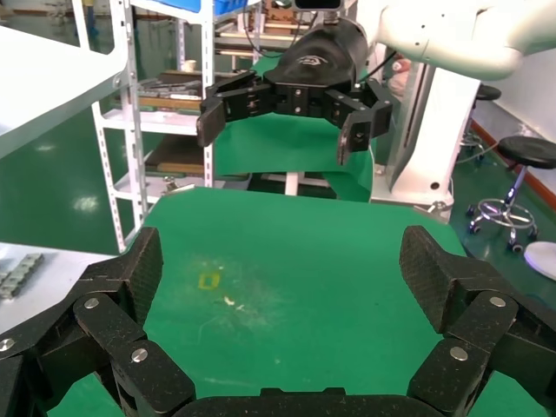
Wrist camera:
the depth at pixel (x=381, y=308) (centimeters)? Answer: Roughly 55.1 centimeters from the viewpoint.
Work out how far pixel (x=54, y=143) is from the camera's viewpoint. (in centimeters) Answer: 279.3 centimeters from the camera.
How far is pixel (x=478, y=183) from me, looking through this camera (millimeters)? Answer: 2862 millimeters from the camera.
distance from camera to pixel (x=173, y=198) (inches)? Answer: The camera is 29.1 inches from pixel (x=173, y=198).
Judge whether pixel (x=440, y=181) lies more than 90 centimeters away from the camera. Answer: yes
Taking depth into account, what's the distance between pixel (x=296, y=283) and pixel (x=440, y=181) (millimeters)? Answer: Approximately 1419 millimeters.
